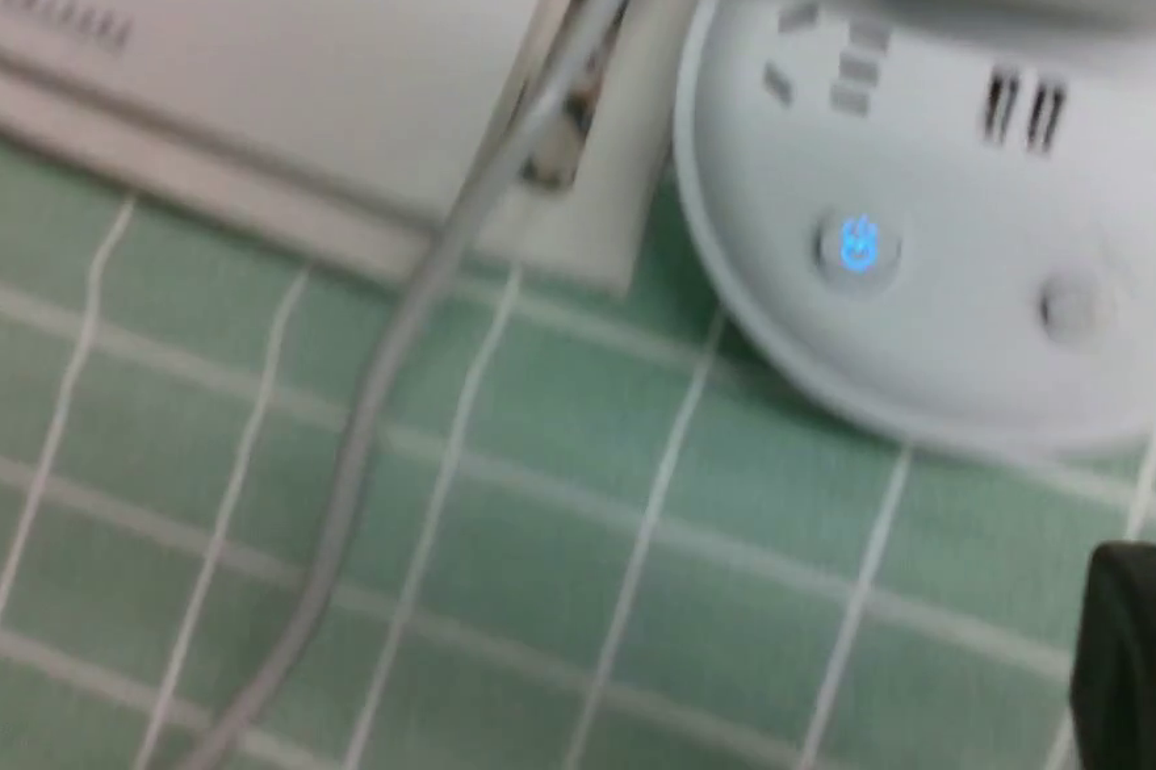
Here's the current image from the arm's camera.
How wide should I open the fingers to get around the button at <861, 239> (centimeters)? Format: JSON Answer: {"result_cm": 1.5}
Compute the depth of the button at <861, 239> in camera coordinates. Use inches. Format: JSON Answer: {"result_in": 8.9}
